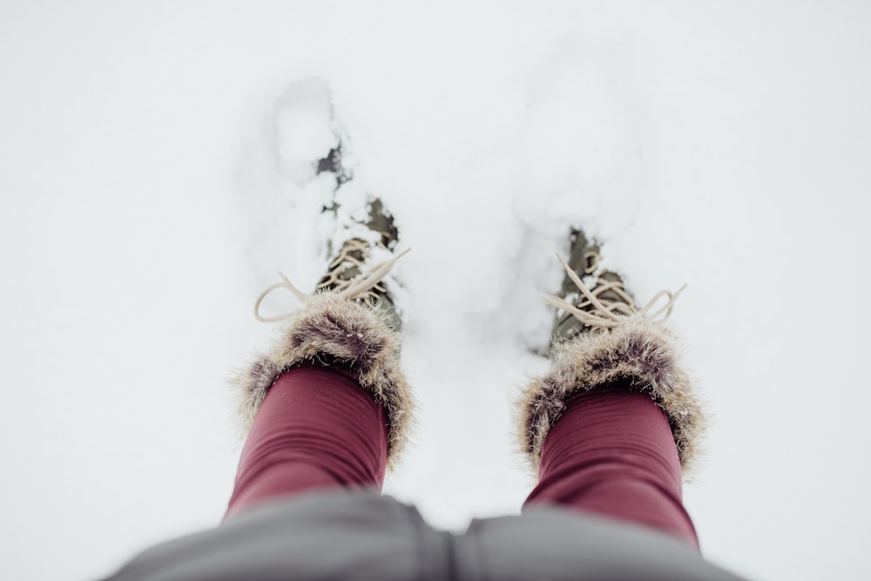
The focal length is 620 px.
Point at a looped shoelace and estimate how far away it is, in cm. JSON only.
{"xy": [336, 282], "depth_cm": 62.2}
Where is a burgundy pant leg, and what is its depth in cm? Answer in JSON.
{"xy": [615, 461], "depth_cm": 44.3}
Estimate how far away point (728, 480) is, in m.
0.671
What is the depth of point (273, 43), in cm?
72.4
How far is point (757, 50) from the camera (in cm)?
70.8
